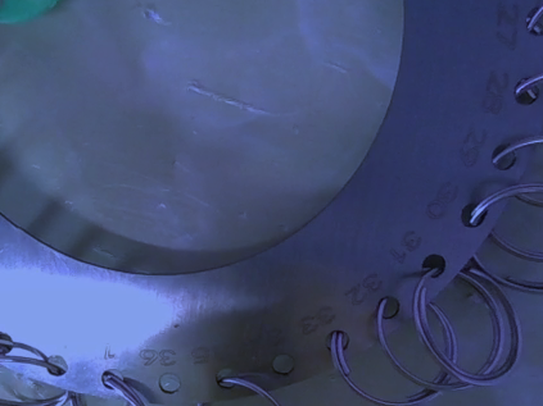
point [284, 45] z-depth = 94 millimeters
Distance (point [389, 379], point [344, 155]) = 46 millimeters
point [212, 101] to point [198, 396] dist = 58 millimeters
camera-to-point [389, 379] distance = 101 millimeters
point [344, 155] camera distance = 95 millimeters
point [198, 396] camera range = 97 millimeters
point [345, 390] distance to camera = 101 millimeters
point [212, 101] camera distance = 95 millimeters
